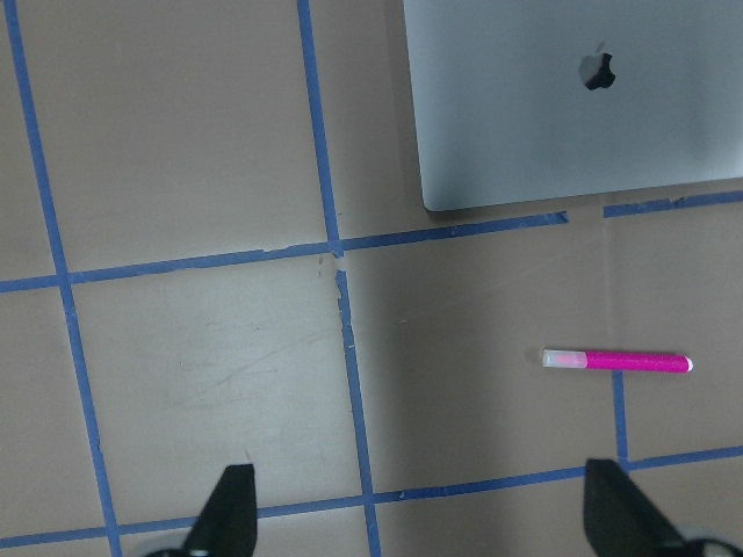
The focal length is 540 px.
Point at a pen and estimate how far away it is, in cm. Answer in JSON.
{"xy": [617, 362], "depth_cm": 47.9}
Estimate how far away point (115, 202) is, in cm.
46.1
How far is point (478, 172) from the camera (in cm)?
45.5
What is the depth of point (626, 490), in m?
0.12
